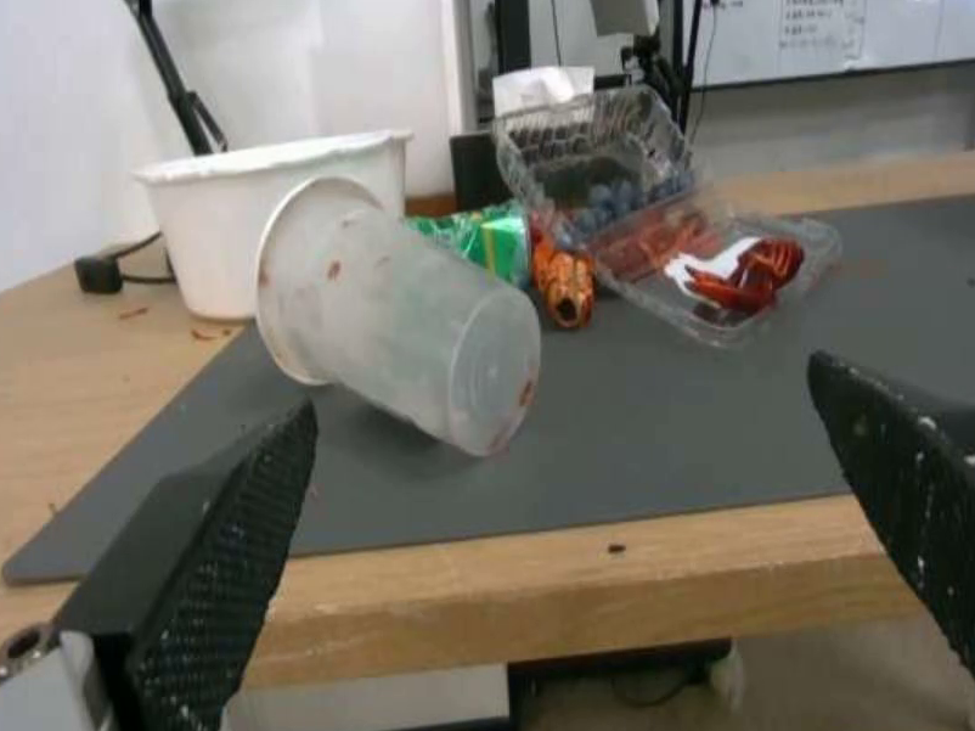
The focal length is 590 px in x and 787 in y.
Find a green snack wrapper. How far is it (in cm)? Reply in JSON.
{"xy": [491, 237], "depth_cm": 40.8}
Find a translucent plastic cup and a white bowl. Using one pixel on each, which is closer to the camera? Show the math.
Translucent plastic cup: at (373, 310), depth ≈ 26.0 cm
White bowl: at (215, 201), depth ≈ 42.1 cm
Comparison: 26.0 < 42.1
Closer: translucent plastic cup
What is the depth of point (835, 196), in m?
0.651
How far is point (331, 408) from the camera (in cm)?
31.9
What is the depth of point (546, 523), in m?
0.220
